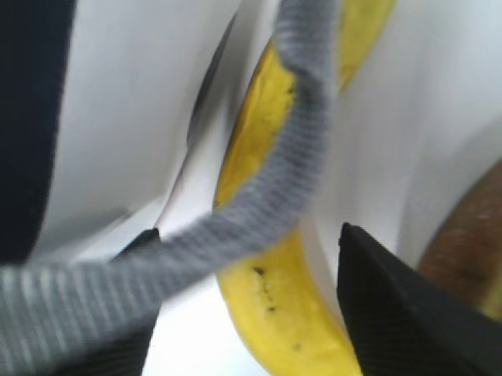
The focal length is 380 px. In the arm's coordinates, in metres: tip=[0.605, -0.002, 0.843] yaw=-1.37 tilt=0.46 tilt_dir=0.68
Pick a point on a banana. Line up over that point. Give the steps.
Banana: at (274, 313)
Spot straight below the gripper: (274, 225)
Error right in the picture ≈ 0.003 m
Error up in the picture ≈ -0.029 m
Picture right, in the arm's axes = (cos(yaw), sin(yaw)) = (cos(-1.37), sin(-1.37)) = (0.199, -0.980)
Picture up, in the arm's axes = (-sin(yaw), cos(yaw)) = (0.980, 0.199)
Move = error right · picture right + error up · picture up = 0.003 · (0.199, -0.980) + (-0.029) · (0.980, 0.199) = (-0.028, -0.009) m
Target = tip + move = (0.605, -0.002) + (-0.028, -0.009) = (0.577, -0.011) m
Distance to move = √((-0.028)² + (-0.009)²) = 0.029 m
Lined up to begin with (within 0.02 m)? 0.029 ≥ 0.02, so no
